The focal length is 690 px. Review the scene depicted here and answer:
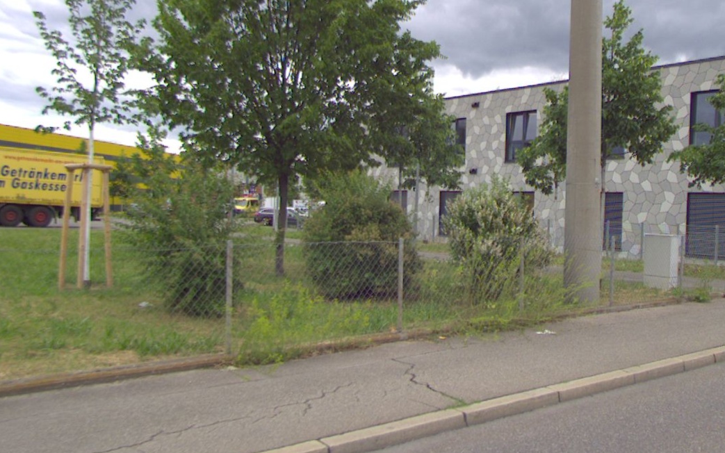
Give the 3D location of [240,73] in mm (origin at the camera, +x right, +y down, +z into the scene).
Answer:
(-2250, -2760, 13090)

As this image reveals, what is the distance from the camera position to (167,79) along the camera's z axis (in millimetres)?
13890

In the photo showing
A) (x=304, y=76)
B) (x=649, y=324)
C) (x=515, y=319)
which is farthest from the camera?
(x=304, y=76)

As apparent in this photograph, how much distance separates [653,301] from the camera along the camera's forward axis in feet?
34.2

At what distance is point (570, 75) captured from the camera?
10.9 m

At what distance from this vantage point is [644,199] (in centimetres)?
2779

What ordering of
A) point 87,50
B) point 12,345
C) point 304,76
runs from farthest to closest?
point 304,76 > point 87,50 > point 12,345

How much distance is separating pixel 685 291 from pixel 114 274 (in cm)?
1028

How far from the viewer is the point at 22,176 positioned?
37583 millimetres

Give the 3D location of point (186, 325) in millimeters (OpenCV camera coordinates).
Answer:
(-2063, 1125, 8378)

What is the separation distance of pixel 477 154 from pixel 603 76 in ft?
82.6

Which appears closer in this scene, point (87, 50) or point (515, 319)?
point (515, 319)

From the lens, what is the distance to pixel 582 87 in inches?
426

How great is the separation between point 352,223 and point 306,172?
15.0 ft

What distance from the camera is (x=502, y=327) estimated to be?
8.10 m

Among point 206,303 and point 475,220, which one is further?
point 475,220

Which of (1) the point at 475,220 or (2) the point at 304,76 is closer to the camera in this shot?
(1) the point at 475,220

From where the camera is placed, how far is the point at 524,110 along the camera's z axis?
33429 mm

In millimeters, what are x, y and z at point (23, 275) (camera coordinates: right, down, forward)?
(-5632, 790, 12065)

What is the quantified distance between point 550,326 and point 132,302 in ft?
18.6

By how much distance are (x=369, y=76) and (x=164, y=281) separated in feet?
25.9

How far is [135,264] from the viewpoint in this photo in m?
8.64

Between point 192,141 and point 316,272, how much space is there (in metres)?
5.54
